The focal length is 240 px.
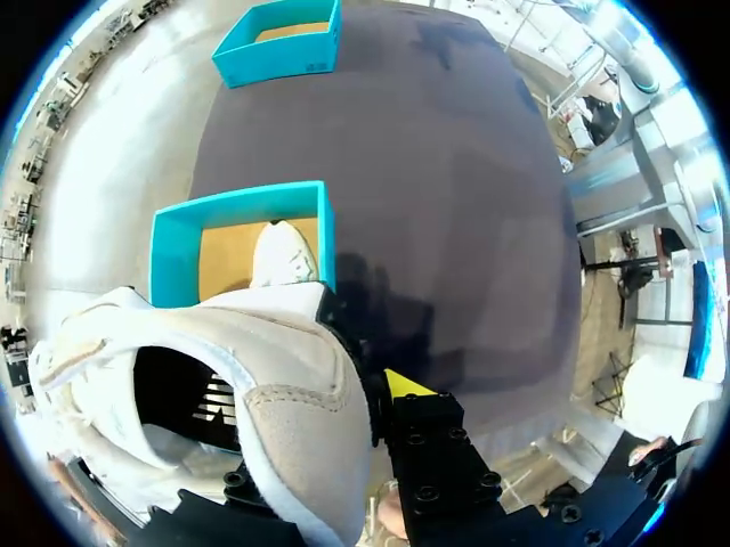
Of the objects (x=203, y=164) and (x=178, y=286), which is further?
(x=203, y=164)

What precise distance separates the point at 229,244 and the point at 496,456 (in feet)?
2.643

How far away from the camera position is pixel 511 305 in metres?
0.441

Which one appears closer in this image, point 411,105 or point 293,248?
point 293,248

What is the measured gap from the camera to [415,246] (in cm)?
43.6

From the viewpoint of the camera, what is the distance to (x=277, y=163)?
0.432 meters

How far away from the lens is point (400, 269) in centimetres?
43.3

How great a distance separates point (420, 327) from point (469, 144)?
0.423 meters

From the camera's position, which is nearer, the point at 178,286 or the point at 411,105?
the point at 178,286

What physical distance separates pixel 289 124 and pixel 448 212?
0.393 meters

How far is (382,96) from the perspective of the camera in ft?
1.473

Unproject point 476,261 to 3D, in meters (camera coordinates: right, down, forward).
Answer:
(0.223, -0.035, 0.441)

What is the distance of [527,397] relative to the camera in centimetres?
43.7

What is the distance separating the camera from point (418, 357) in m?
0.428

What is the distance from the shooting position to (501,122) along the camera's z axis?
1.514ft

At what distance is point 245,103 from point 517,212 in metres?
0.709

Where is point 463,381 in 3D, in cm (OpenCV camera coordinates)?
(20.4, 20.8, 43.1)
